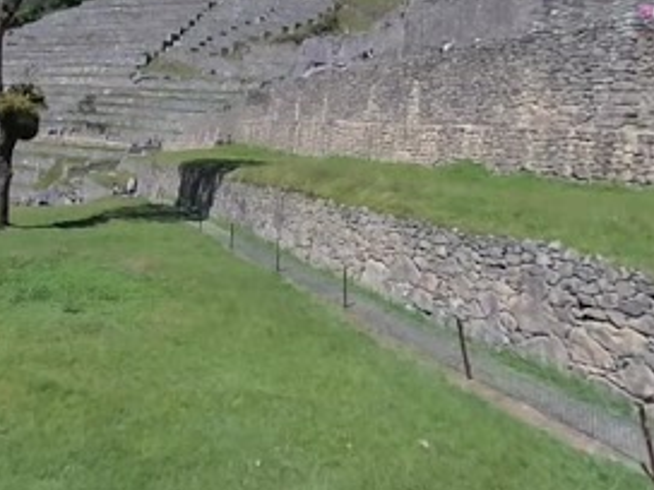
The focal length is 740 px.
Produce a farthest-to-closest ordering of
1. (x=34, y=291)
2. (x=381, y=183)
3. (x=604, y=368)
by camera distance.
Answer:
(x=381, y=183)
(x=34, y=291)
(x=604, y=368)

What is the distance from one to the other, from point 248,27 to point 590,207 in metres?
38.6

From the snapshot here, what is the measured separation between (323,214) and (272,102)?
13910 millimetres

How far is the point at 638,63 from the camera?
1369 centimetres

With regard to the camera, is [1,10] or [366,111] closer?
[1,10]

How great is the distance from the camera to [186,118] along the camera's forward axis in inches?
1249

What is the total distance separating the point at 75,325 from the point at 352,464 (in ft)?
14.1

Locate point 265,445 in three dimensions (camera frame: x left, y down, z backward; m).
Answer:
(0.54, 1.59, -6.34)

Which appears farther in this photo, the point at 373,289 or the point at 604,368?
the point at 373,289

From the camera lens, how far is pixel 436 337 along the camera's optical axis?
9.87m

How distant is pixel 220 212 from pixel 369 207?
726 centimetres

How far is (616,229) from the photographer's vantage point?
8805mm

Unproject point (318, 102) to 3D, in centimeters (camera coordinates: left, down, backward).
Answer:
(29, -446, -2302)

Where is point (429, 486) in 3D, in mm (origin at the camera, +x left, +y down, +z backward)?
(-690, 1722, -6014)

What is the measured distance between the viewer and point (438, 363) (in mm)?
8842

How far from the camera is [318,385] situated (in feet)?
25.4

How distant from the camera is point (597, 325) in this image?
26.1 feet

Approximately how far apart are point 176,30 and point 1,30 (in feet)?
103

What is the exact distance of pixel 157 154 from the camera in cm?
2713

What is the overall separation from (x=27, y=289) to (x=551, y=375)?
6.85 meters

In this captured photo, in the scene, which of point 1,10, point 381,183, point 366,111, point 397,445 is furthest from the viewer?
point 366,111

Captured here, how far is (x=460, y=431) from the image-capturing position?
6.90m

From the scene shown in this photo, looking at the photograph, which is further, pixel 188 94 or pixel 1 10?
pixel 188 94
